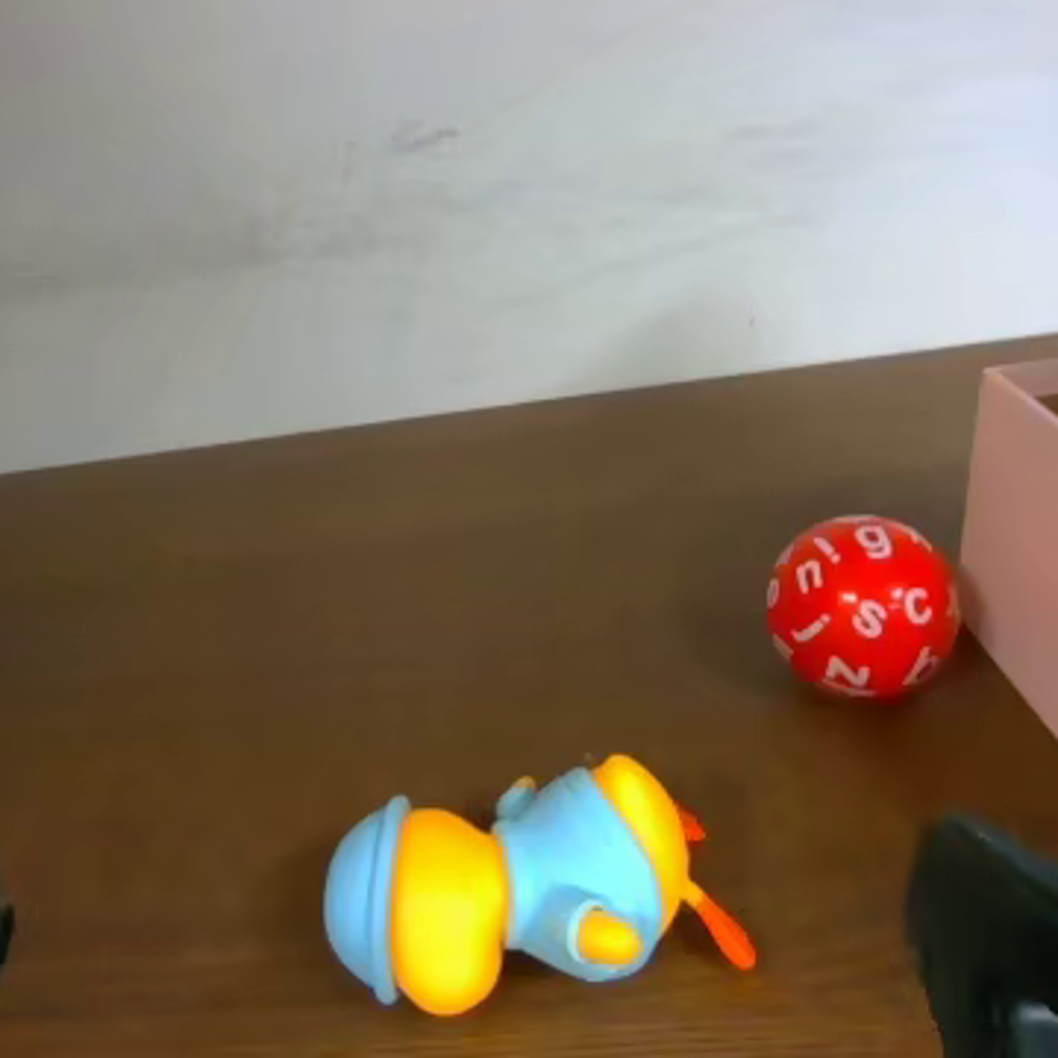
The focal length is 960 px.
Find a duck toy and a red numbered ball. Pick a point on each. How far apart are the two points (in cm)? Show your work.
Duck toy: at (562, 886), depth ≈ 24.8 cm
Red numbered ball: at (862, 592), depth ≈ 31.8 cm
Offset in the image plane ≈ 12.9 cm
Depth offset = 31.8 − 24.8 = 7.0 cm
Total distance = √(offset in the image plane² + depth offset²) = √(12.9² + 7.0²) = 14.7 cm
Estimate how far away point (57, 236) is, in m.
0.59
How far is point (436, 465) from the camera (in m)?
0.57
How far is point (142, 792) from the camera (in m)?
0.36
